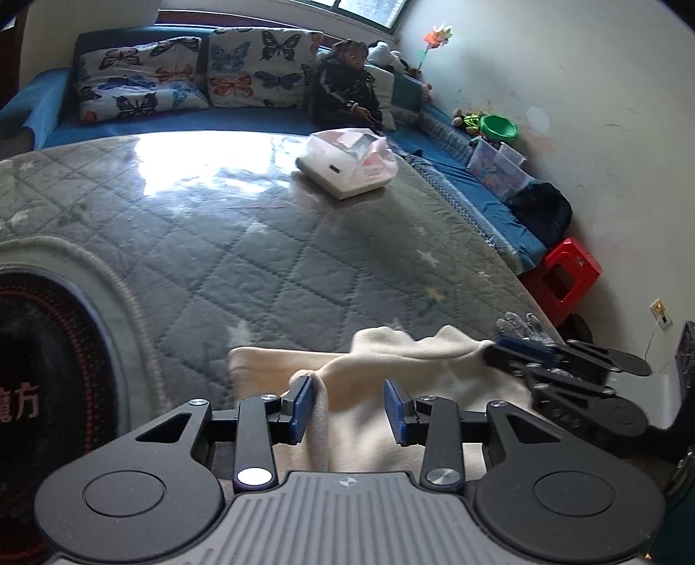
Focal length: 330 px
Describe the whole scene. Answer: A robot gripper reaches over a table with a grey quilted, star-patterned cover, where a cream-coloured cloth lies bunched up between its fingers. A tissue pack sits further back on the table, a dark round panel is at the left, and another black robotic gripper comes in from the right. Behind the table is a blue sofa with butterfly-print cushions and a dark monkey-like plush toy, with storage tubs and a red stool along the wall.
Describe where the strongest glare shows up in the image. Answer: On the far part of the tabletop, left of centre
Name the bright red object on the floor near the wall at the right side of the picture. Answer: A red plastic stool
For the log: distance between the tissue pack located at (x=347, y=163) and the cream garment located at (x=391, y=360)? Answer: About 243 mm.
